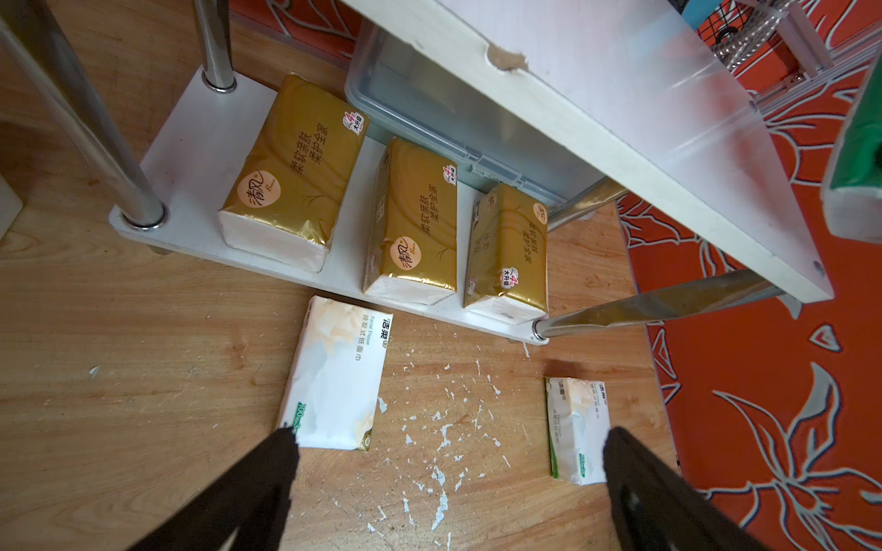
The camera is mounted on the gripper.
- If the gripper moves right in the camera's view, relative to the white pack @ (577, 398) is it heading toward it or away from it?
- Toward it
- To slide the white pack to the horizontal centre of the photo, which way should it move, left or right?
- Left
